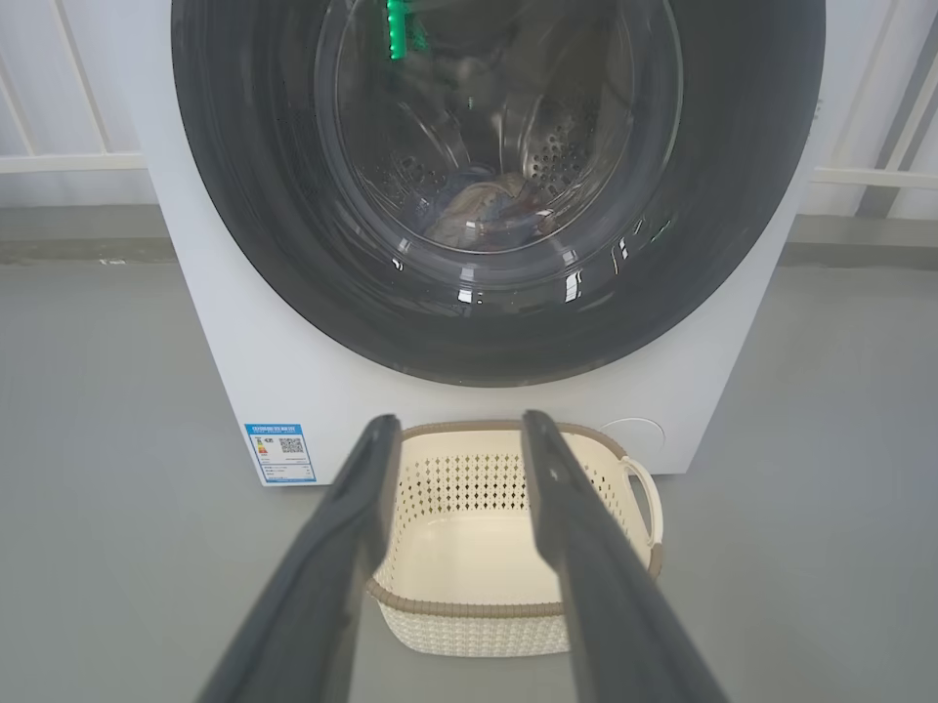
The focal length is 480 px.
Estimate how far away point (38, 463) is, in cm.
64.8
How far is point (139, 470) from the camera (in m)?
0.66
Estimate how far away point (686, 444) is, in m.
0.62
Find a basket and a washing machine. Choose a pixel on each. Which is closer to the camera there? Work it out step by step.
Basket: pixel (463, 589), depth: about 53.4 cm
Washing machine: pixel (481, 182), depth: about 46.1 cm
Depths: 46.1 < 53.4
Closer to the camera: washing machine
